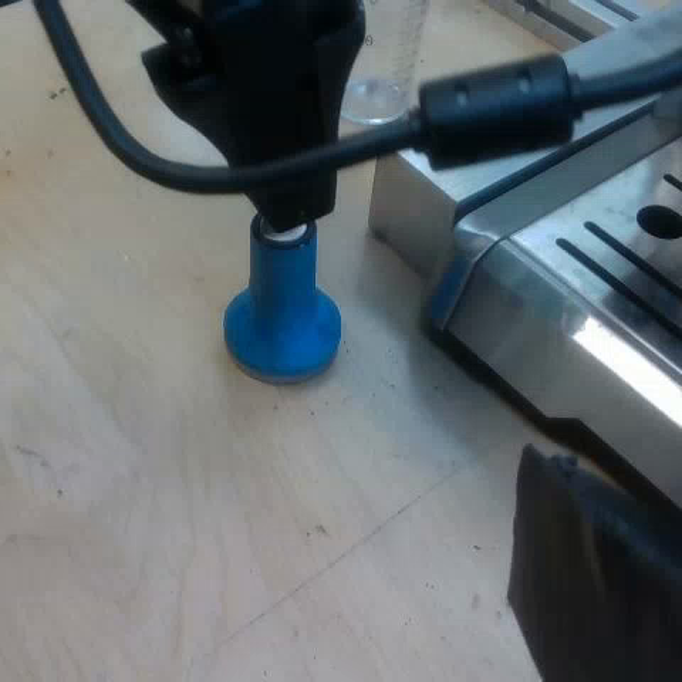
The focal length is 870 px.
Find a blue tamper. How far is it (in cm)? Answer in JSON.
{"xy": [282, 326], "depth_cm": 35.2}
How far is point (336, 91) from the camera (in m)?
0.231
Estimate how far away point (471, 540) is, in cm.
31.9
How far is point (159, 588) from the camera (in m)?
0.310
